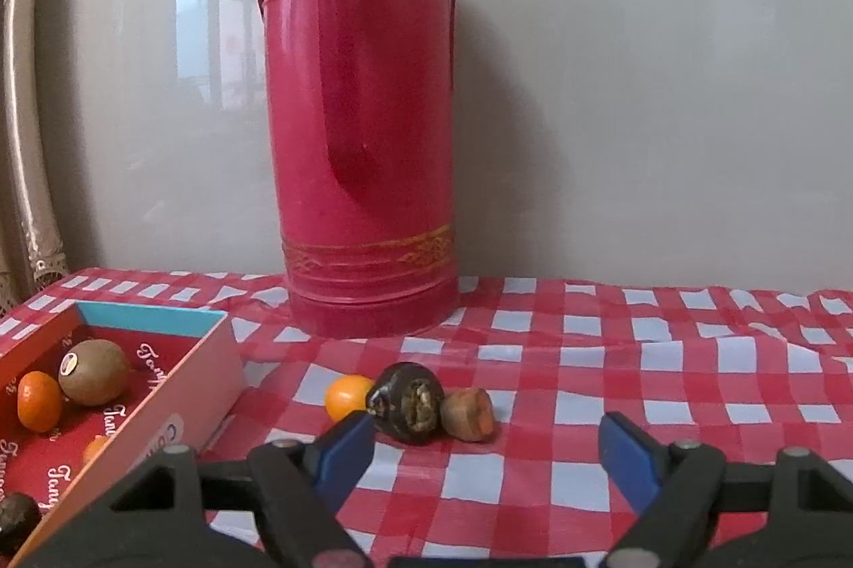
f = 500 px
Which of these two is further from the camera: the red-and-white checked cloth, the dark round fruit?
the red-and-white checked cloth
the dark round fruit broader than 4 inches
nope
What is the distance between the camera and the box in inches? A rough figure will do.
9 inches
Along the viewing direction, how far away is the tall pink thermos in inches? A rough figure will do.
12 inches
